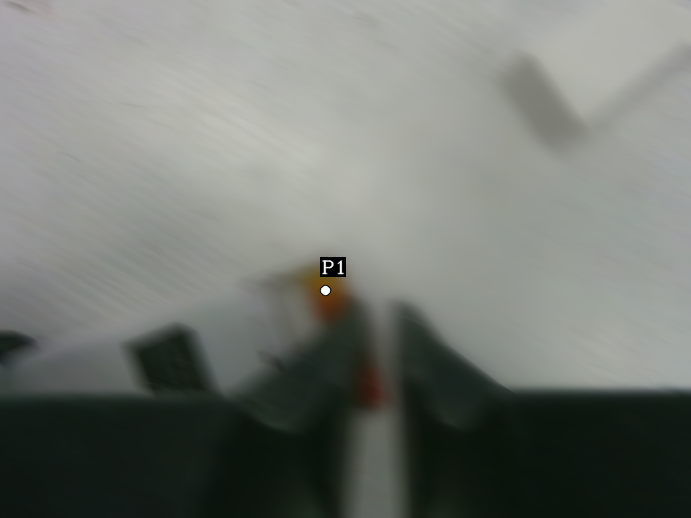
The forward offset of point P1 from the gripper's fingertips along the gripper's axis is 0.3in.
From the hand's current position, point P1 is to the left.
